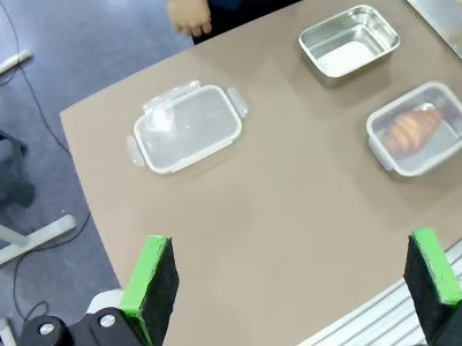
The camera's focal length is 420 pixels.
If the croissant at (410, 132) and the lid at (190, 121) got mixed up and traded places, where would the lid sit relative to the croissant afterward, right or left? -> right
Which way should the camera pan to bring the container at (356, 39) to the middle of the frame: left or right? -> right
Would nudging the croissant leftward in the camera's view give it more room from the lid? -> no
